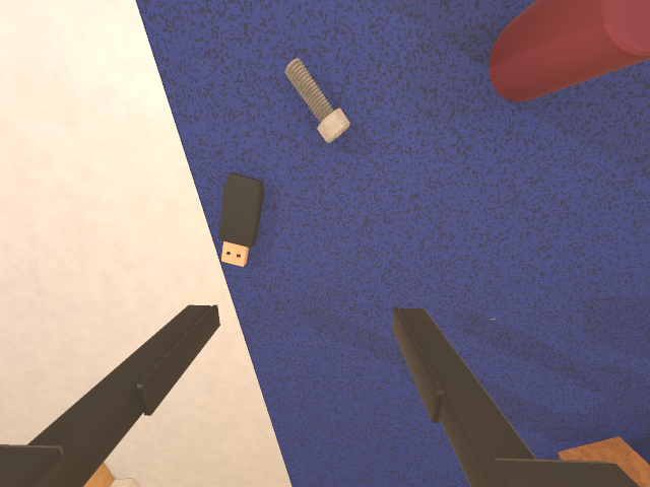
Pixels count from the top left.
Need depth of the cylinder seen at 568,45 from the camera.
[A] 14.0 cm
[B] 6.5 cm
B

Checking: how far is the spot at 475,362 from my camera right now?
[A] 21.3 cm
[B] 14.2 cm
B

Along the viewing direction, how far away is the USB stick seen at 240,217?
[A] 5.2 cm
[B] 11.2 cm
B

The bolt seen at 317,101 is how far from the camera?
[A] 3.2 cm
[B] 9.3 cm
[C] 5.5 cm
B

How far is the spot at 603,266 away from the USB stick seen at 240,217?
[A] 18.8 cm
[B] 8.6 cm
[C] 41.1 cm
A

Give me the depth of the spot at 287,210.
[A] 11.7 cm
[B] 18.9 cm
A

